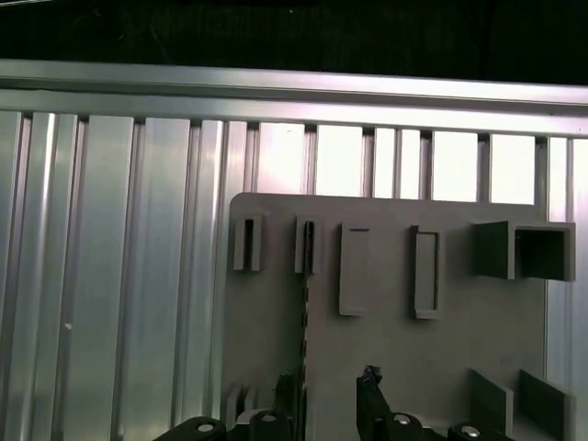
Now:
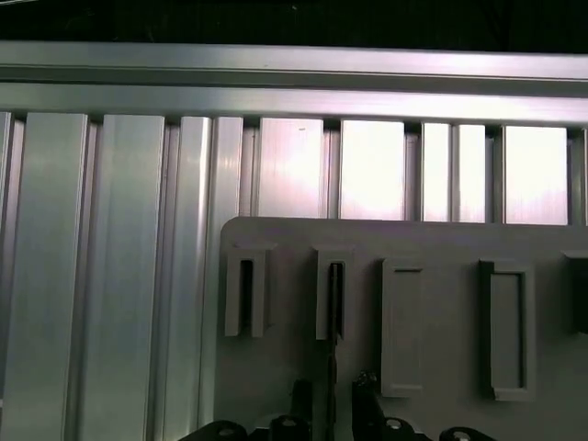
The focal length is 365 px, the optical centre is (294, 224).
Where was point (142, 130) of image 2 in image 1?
[174, 130]
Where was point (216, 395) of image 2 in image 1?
[226, 318]
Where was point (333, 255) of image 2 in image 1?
[307, 217]
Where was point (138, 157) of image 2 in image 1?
[170, 149]
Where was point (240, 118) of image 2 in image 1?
[245, 122]
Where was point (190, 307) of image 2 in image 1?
[208, 257]
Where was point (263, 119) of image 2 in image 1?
[261, 124]
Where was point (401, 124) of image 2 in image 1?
[360, 128]
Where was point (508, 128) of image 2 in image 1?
[436, 132]
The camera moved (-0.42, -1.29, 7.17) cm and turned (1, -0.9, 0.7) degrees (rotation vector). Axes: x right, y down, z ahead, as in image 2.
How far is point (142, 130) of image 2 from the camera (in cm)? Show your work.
Match in image 1: (174, 130)
Lens distortion: small
With the camera's turn undone = (174, 130) rotated by (-1, 0.9, -0.7) degrees = (180, 139)
Disparity in x = 180 − 142 = 38 px
Pixels from centre = 180 − 294 = -114 px
Depth = (focal length × move right − pixels from centre × move ahead) / disparity = (365 × (-0.42) − (-114) × 7.17) / 38 = (-153.3 − (-817.38)) / 38 = 664.08 / 38 = 17.5 cm
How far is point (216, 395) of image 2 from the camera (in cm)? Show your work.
Match in image 1: (226, 318)
Lens distortion: small
With the camera's turn undone = (226, 318) rotated by (-1, 0.9, -0.7) degrees = (233, 325)
Disparity in y = 325 − 395 = -70 px
Pixels from centre = 325 − 224 = 101 px
Depth = (focal length × move down − pixels from centre × move ahead) / disparity = (365 × (-1.29) − 101 × 7.17) / (-70) = (-470.85 − 724.17) / (-70) = -1195.02 / (-70) = 17.1 cm
